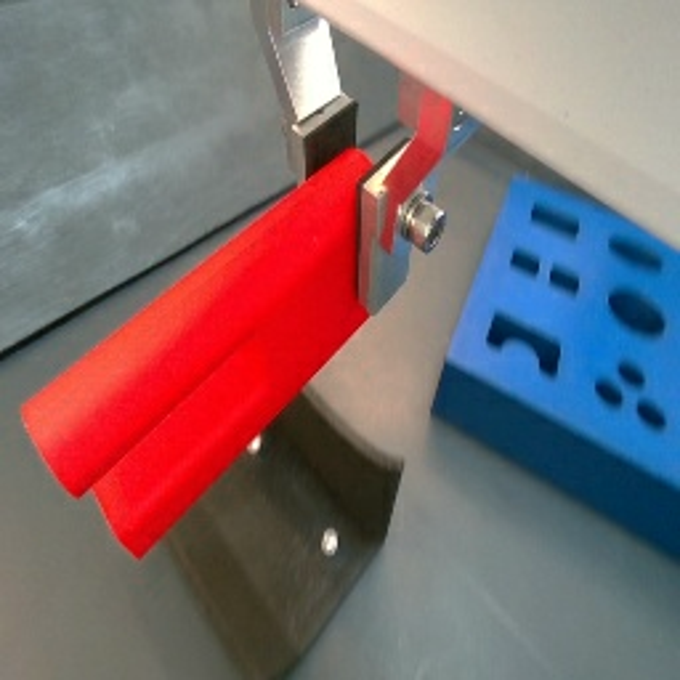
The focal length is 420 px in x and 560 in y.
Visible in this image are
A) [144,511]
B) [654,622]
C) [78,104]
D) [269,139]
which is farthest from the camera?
[269,139]

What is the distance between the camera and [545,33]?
2.41 inches

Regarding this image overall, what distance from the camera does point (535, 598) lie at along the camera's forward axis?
0.846ft

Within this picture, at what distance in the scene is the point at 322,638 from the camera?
0.240 metres

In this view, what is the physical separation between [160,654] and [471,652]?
178mm

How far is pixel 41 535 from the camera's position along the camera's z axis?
0.263m

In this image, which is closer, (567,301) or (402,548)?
(402,548)

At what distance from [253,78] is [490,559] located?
431 mm

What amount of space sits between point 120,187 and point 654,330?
475 millimetres

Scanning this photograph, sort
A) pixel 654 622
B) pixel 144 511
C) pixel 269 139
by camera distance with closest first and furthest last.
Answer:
pixel 144 511 < pixel 654 622 < pixel 269 139

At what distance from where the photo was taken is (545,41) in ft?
0.202

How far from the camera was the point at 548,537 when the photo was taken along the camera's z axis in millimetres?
279

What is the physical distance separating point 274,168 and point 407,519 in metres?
0.328

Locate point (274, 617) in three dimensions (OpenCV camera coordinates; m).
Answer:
(-0.033, 0.120, 0.238)

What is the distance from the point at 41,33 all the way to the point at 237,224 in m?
0.207

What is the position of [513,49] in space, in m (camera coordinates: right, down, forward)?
(0.029, -0.035, 0.065)

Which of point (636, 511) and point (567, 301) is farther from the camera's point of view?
point (567, 301)

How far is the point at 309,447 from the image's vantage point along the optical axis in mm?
285

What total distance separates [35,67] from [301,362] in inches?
14.69

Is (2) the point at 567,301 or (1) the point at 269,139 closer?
(2) the point at 567,301

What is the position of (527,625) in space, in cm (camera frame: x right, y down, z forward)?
(11.8, 13.0, 24.9)

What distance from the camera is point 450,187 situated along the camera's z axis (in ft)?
1.666

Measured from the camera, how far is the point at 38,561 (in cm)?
25.5
